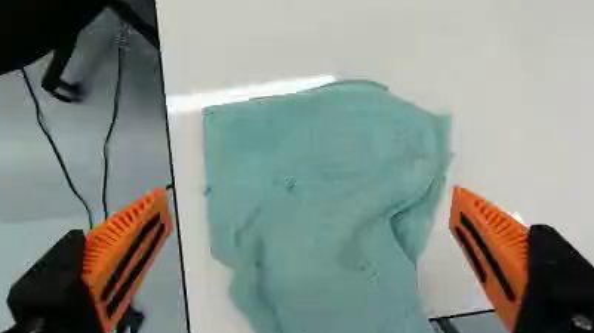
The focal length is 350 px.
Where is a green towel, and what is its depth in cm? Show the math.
Position in the image: (328, 175)
Edges: (213, 247), (426, 238)
Size in pixels = √((426 − 213)² + (247 − 238)²) = 213 px
Actual size ≈ 15.3 cm
Depth = focal length × actual size ÷ size in pixels = 350 × 15.3 ÷ 213 = 25.1 cm
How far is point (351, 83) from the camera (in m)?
0.28
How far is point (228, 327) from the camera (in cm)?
24.0
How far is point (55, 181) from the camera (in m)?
1.08
